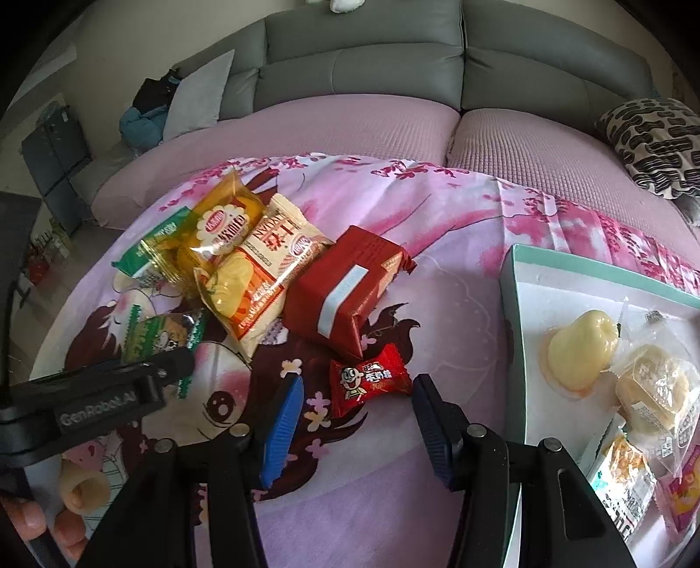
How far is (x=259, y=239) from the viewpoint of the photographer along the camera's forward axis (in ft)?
0.494

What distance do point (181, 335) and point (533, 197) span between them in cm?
34.0

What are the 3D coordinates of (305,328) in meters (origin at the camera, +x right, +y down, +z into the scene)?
(-0.028, 0.011, 0.151)

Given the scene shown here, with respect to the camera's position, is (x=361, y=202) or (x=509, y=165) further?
(x=509, y=165)

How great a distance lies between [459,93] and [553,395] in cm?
88.3

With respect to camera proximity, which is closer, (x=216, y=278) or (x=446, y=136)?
(x=216, y=278)

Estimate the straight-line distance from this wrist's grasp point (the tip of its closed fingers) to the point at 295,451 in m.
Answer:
0.047

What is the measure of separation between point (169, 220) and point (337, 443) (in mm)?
201

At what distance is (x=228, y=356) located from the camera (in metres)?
0.153

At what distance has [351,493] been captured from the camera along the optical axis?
0.333 ft

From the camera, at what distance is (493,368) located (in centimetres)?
12.7

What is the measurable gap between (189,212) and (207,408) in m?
0.137

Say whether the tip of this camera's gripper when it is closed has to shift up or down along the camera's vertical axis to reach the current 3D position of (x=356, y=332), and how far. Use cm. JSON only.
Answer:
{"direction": "up", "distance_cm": 2.4}

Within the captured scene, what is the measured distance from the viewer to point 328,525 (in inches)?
3.64

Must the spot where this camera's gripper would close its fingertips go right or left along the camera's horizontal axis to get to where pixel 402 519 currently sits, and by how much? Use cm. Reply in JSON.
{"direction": "right", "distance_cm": 2.0}

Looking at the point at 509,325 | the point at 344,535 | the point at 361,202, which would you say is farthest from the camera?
the point at 361,202

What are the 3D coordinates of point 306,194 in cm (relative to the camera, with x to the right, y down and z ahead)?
(-4.6, -10.7, 23.3)

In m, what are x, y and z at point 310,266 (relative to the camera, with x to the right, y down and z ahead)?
(-0.026, -0.024, 0.154)

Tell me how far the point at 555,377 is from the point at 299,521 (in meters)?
0.149

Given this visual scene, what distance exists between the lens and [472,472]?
2.17 inches

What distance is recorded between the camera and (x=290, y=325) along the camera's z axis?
15.8 centimetres

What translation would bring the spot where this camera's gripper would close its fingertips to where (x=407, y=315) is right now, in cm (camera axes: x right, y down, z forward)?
(2.9, -3.2, 2.6)

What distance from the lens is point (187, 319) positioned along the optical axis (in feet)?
0.527

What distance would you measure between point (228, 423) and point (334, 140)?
0.422 m

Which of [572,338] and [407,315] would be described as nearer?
[572,338]

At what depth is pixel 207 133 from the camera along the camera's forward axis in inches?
26.57

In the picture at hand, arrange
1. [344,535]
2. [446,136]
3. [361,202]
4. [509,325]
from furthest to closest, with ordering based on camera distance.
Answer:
1. [446,136]
2. [361,202]
3. [509,325]
4. [344,535]
